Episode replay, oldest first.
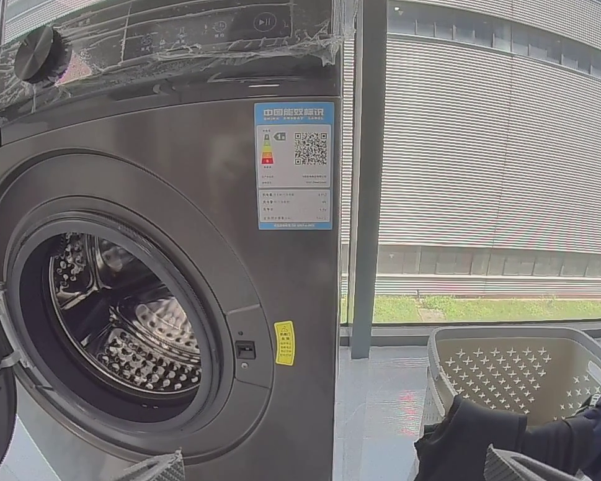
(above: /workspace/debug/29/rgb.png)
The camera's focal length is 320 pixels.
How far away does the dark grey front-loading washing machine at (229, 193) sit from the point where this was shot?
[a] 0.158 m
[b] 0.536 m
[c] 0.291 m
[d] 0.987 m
[c]
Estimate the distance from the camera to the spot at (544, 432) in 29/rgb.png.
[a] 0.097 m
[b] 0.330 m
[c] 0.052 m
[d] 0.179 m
[b]
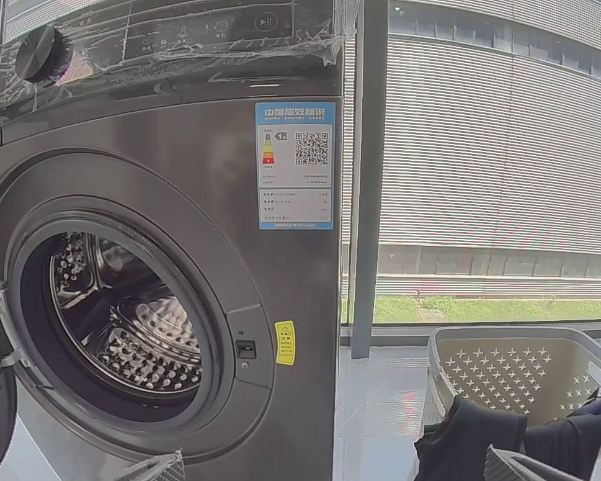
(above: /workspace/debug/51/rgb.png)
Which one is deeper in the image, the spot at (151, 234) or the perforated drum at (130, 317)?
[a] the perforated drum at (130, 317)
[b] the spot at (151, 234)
[a]
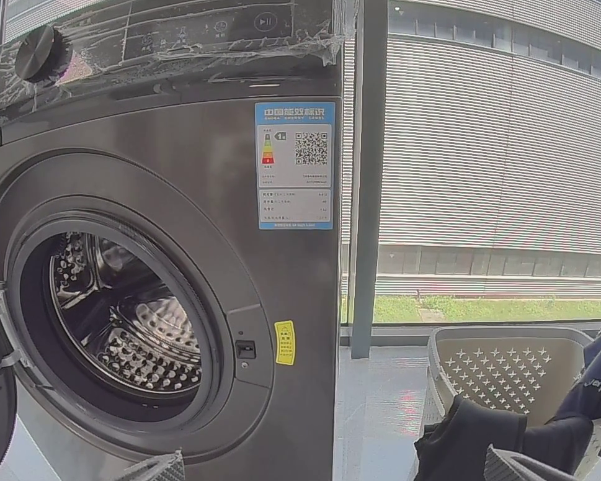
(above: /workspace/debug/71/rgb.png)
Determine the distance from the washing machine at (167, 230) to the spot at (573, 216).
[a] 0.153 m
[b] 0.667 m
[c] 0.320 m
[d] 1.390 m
[d]
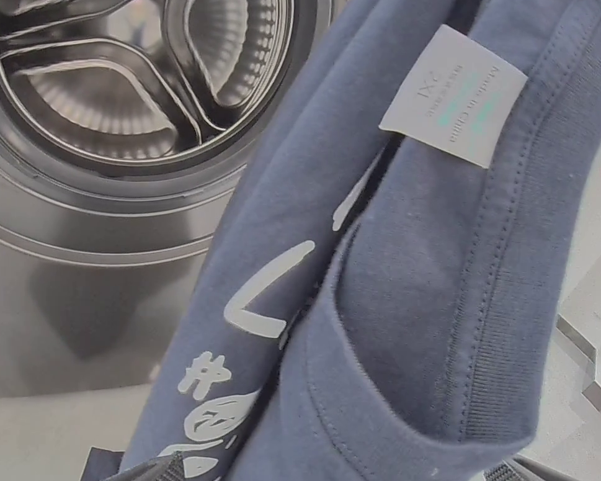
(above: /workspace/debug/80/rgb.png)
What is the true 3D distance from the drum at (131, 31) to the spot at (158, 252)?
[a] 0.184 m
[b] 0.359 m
[b]
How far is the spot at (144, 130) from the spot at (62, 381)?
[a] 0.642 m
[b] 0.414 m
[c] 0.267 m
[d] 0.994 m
[b]
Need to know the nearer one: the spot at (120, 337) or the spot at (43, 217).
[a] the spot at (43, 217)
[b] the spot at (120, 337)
[a]
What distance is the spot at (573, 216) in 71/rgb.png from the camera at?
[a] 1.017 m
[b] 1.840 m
[a]
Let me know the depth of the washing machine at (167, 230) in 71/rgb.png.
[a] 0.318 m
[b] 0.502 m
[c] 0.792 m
[a]
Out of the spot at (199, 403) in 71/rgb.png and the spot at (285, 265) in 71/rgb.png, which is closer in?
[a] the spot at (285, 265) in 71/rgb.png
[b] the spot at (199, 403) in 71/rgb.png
[a]
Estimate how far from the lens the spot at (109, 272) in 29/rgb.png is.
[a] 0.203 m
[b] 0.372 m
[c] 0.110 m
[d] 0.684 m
[d]
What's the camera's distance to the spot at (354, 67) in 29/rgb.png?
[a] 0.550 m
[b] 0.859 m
[b]
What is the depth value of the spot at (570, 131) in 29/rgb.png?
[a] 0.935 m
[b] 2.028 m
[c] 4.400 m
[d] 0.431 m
[a]
